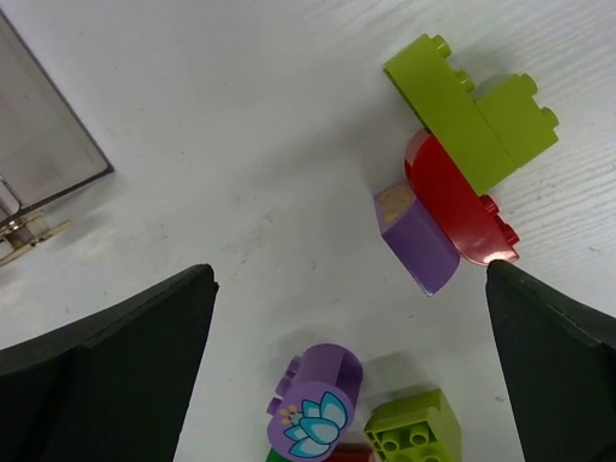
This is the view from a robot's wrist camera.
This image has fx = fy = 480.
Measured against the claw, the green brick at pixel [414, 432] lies right.
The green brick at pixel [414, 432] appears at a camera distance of 24cm.
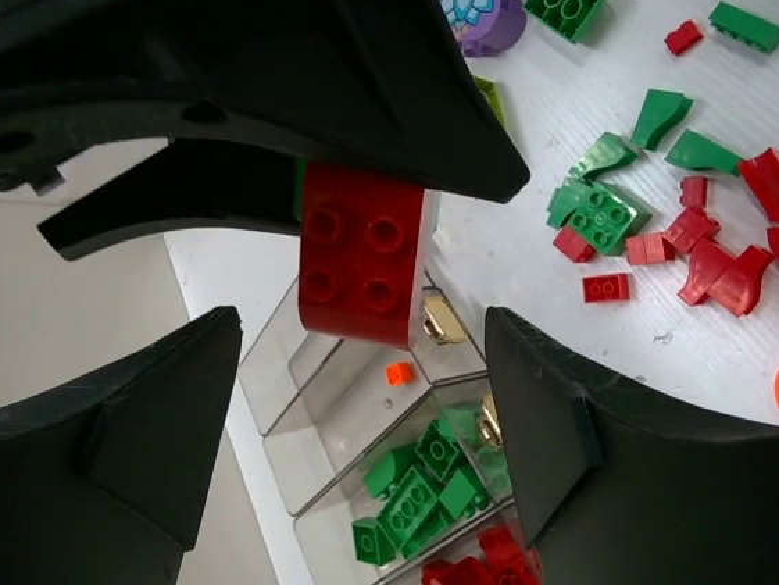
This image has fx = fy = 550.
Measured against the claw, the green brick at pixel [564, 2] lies right.
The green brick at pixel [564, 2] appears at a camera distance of 33cm.
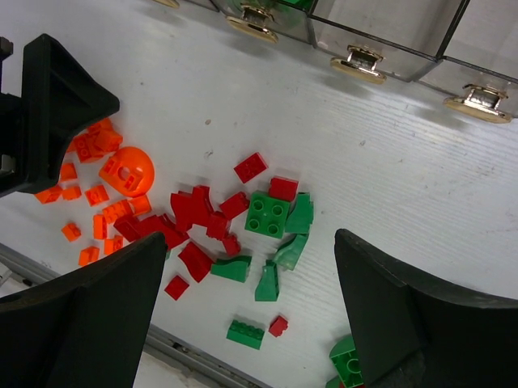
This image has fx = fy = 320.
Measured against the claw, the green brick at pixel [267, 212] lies right.
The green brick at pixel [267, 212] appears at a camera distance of 26cm.
